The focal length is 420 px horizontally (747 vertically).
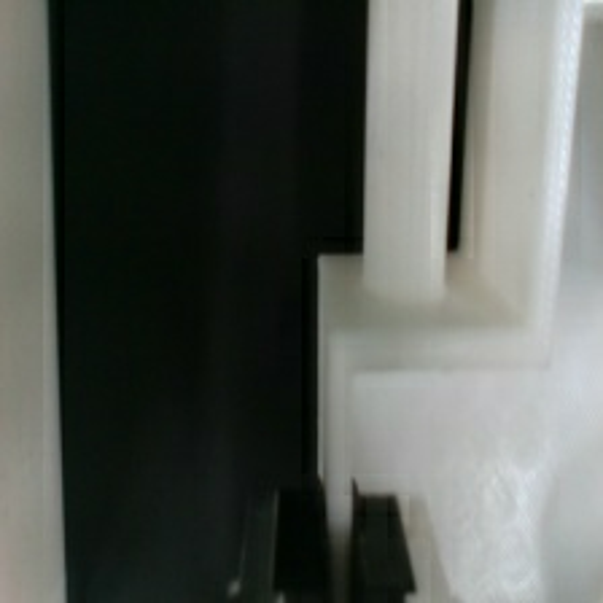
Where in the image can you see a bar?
(405, 135)

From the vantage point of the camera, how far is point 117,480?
10.4cm

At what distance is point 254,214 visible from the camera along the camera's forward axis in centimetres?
9.4

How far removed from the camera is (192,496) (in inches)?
4.13

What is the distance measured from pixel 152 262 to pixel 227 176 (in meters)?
0.02

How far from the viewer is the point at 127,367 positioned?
3.90 inches

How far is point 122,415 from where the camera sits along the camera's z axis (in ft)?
0.33

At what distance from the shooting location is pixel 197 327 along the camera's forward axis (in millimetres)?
98

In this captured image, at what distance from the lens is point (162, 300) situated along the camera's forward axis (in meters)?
0.10

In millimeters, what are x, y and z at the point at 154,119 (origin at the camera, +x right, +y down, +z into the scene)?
(-32, -21, 90)

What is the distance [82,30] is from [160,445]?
0.05 m

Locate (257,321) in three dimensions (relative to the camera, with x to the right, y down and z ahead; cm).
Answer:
(-1.1, 0.3, 9.8)

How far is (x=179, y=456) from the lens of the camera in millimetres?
103

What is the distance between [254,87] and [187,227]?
23mm
